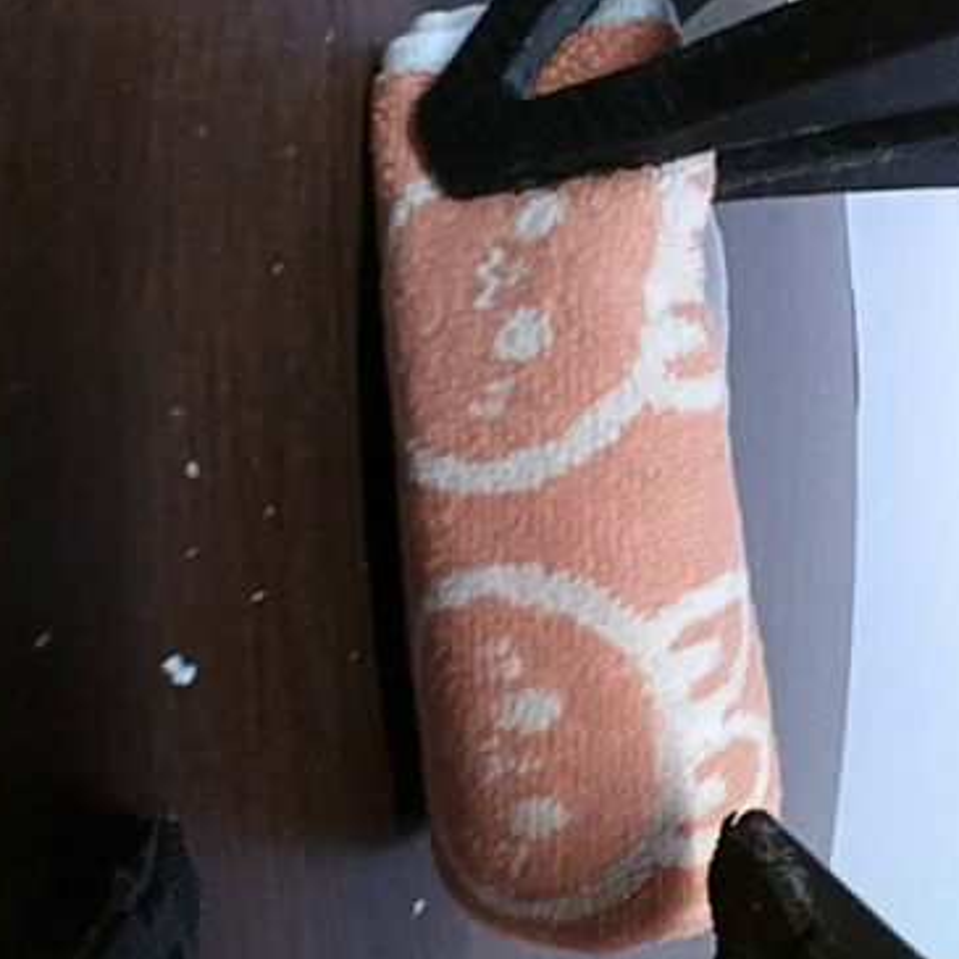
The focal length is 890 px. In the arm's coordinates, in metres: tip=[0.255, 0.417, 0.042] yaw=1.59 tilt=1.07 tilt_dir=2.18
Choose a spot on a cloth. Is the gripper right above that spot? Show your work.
Cloth: at (592, 689)
Spot straight below the gripper: (273, 812)
Error right in the picture ≈ 0.015 m
Error up in the picture ≈ 0.019 m
Picture right, in the arm's axes = (cos(yaw), sin(yaw)) = (cos(1.59), sin(1.59)) = (-0.019, 1.000)
Picture up, in the arm's axes = (-sin(yaw), cos(yaw)) = (-1.000, -0.019)
Move = error right × picture right + error up × picture up = 0.015 × (-0.019, 1.000) + 0.019 × (-1.000, -0.019) = (-0.019, 0.015) m
New position = tip + move = (0.255, 0.417) + (-0.019, 0.015) = (0.236, 0.432) m
Distance to move = √((-0.019)² + 0.015²) = 0.024 m
Lined up (within 0.02 m)? 0.024 ≥ 0.02, so no
